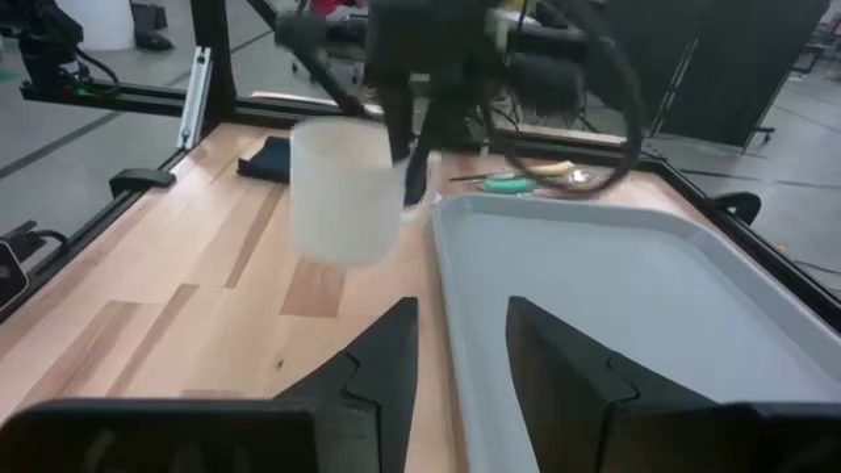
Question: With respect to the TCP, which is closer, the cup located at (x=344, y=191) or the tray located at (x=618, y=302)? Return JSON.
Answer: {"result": "cup"}

